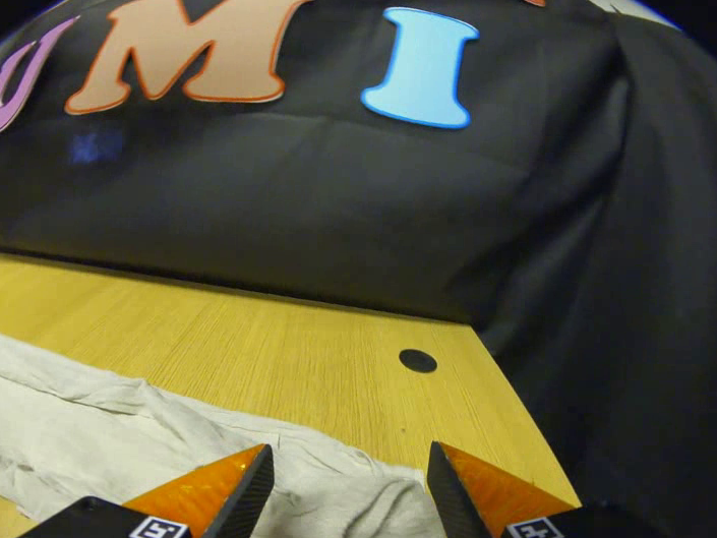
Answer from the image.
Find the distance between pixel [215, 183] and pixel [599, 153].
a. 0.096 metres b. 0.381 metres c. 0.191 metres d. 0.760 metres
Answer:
d. 0.760 metres
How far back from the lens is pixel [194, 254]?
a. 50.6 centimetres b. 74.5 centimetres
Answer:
a. 50.6 centimetres
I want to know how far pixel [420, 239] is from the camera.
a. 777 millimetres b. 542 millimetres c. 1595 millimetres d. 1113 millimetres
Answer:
b. 542 millimetres
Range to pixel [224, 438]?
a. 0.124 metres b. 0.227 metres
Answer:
b. 0.227 metres
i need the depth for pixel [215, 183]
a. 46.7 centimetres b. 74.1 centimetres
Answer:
a. 46.7 centimetres
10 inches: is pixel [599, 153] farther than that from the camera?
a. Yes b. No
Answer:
a. Yes
